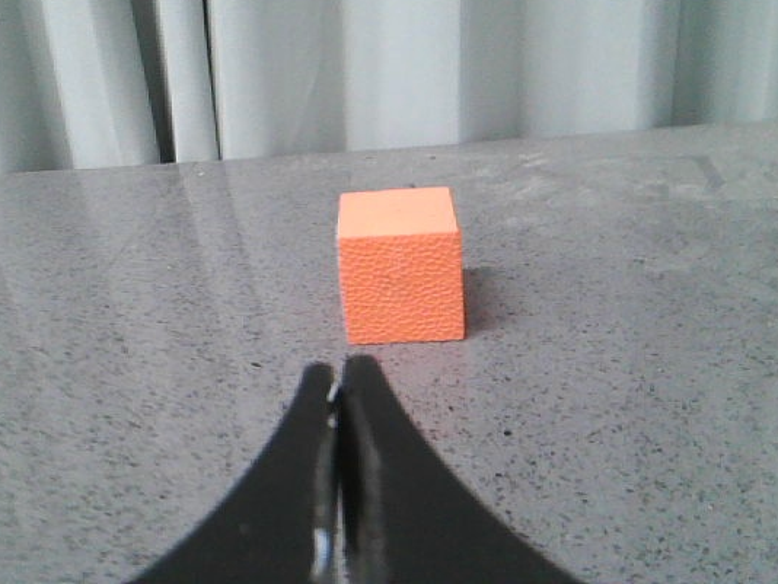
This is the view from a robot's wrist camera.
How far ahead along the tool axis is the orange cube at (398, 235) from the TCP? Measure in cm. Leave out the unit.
21.7
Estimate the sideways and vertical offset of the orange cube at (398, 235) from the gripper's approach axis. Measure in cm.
2.4 right and 5.6 down
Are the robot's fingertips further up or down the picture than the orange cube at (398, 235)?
down
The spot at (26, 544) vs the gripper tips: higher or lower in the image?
lower
